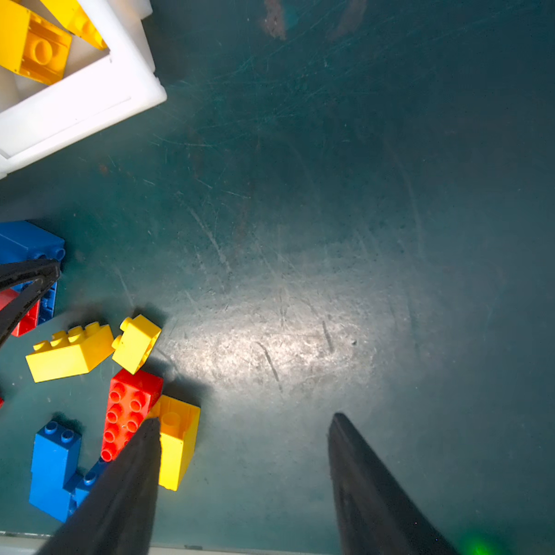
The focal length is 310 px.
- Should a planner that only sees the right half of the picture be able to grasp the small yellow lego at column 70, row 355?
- No
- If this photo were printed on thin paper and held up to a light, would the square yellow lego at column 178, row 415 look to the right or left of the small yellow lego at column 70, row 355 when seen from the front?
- Right
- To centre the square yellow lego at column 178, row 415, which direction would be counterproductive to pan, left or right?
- Right
